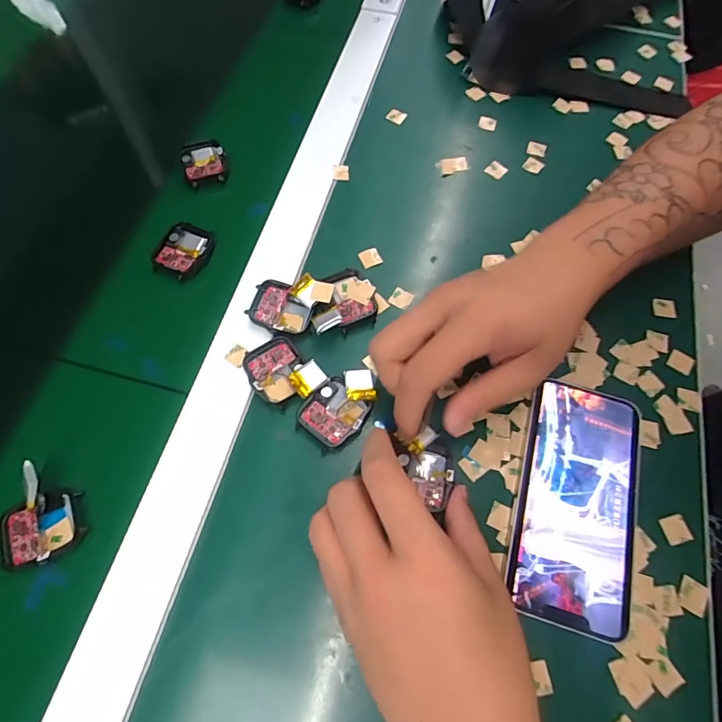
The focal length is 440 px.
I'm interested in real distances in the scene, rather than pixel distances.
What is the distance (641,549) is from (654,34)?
0.54 meters

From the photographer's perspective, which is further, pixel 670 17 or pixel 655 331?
pixel 670 17

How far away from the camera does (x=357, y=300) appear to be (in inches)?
12.63

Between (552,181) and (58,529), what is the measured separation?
17.72 inches

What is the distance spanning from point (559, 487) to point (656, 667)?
0.344ft

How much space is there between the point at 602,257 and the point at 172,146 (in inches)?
36.23

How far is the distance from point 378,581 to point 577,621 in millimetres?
128

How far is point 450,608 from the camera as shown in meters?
0.19

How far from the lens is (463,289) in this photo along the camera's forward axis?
246 mm

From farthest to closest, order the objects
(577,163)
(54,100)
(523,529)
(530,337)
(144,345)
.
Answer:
1. (54,100)
2. (577,163)
3. (144,345)
4. (523,529)
5. (530,337)

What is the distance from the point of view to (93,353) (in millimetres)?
316

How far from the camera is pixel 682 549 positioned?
0.27 m

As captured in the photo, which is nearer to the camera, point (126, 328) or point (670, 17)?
point (126, 328)

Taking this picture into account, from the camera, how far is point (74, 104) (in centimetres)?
115.4

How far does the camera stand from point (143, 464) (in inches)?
11.20

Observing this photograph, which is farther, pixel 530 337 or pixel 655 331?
pixel 655 331

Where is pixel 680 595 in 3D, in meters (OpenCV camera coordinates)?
(0.187, 0.137, 0.260)

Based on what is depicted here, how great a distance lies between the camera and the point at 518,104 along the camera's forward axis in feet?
1.41

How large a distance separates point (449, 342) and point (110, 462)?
8.83 inches

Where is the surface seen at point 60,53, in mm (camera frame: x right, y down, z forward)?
(-711, -727, 1048)

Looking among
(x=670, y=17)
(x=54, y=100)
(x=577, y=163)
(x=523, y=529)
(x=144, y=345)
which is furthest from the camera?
(x=54, y=100)

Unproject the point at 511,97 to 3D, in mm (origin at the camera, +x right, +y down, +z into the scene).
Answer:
(146, -256, 431)

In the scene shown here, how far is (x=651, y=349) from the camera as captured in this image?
0.33 meters
